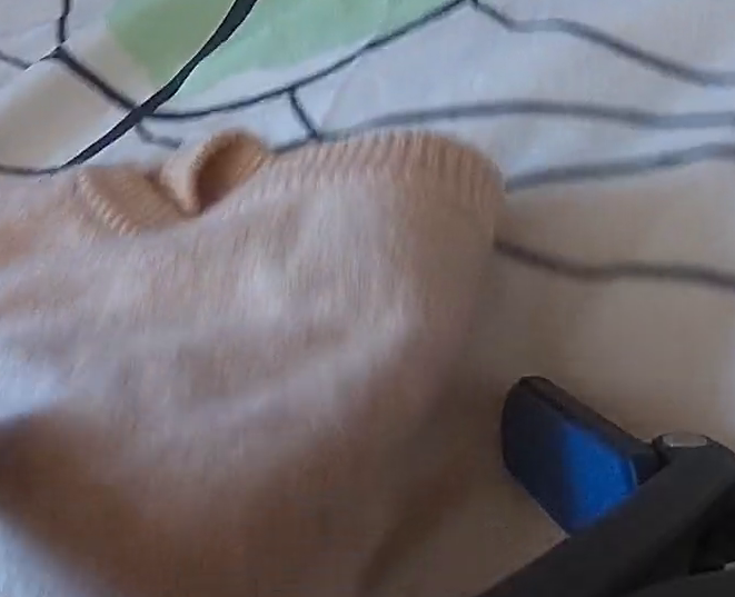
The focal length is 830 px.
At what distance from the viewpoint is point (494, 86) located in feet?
0.577

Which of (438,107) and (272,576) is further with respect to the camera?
(438,107)

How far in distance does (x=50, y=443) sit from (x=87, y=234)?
5.1 cm

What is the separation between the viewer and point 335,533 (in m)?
0.113

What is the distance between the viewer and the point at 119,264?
0.146m

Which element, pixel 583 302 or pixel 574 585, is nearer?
pixel 574 585

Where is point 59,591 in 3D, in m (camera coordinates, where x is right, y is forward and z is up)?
(-0.044, 0.112, -0.045)

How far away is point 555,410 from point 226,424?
0.046 m

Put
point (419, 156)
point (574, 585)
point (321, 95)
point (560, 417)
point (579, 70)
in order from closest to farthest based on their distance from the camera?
point (574, 585)
point (560, 417)
point (419, 156)
point (579, 70)
point (321, 95)

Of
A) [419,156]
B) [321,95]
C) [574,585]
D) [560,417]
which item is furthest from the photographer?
[321,95]

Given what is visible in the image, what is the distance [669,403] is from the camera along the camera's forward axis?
0.415ft

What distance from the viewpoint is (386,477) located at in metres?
0.116

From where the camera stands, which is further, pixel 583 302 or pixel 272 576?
pixel 583 302

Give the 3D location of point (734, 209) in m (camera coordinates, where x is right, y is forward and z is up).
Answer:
(0.067, 0.141, 0.014)

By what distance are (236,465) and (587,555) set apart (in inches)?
2.15

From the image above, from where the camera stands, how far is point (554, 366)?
0.138 m

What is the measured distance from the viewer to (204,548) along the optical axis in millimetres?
109

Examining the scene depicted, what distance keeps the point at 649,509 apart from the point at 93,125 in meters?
0.202

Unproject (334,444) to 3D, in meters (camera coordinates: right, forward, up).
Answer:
(-0.004, 0.112, -0.020)

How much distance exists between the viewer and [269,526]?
110 mm

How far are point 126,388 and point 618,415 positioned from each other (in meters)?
0.078

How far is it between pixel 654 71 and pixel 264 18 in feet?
0.373

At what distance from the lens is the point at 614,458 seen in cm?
9.8
